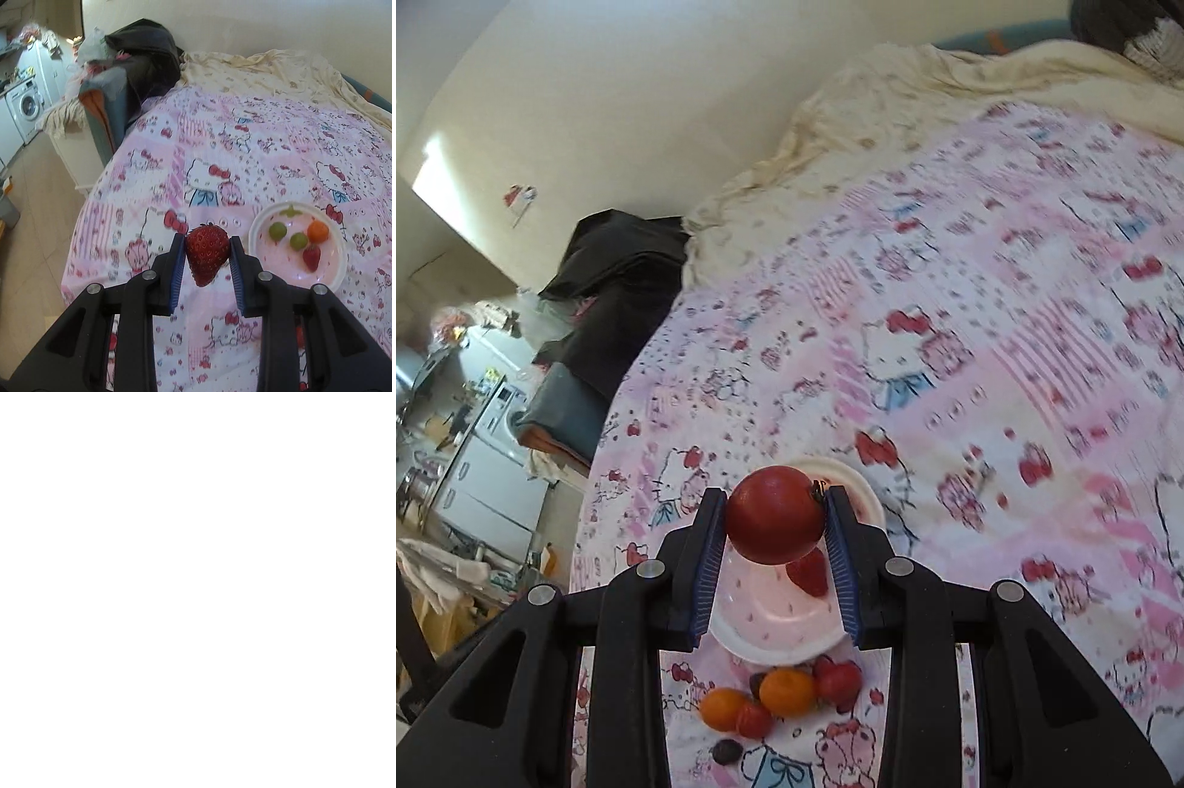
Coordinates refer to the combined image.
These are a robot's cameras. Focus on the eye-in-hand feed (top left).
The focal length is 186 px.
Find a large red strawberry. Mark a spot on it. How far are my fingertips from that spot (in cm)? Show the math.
Where the fingertips would meet: pixel (205, 241), depth ≈ 13.1 cm
Large red strawberry: pixel (207, 256), depth ≈ 10.2 cm
Ahead = object depth − fingertip depth = 10.2 − 13.1 = -2.9 cm
Right of the fingertips ≈ 0.1 cm
Down from the fingertips ≈ 0.2 cm
Straight-line distance = √(ahead² + right² + down²) = √((-2.9)² + 0.1² + 0.2²) = 2.9 cm
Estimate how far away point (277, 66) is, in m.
1.02
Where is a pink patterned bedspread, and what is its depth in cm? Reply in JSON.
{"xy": [235, 145], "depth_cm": 45.7}
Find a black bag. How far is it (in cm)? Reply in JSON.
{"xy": [145, 48], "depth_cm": 75.0}
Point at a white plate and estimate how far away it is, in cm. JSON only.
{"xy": [342, 259], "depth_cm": 25.3}
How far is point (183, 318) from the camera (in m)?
0.20
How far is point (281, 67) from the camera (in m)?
1.02
